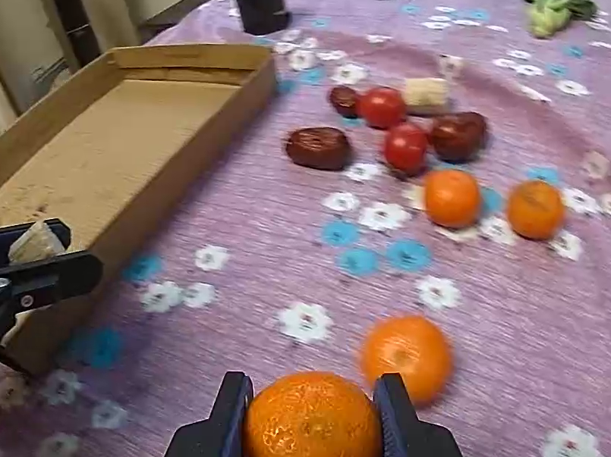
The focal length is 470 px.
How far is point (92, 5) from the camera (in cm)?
160.9
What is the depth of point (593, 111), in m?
0.301
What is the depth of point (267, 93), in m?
0.355
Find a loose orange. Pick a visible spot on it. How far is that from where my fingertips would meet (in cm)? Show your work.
Where the fingertips would meet: at (313, 394), depth ≈ 12.9 cm
Loose orange: at (406, 357), depth ≈ 17.4 cm
Forward = object depth - fingertip depth = 17.4 - 12.9 = 4.5 cm
Right of the fingertips ≈ 3.6 cm
Down from the fingertips ≈ -0.2 cm
Straight-line distance = √(forward² + right² + down²) = √(4.5² + 3.6² + (-0.2)²) = 5.8 cm
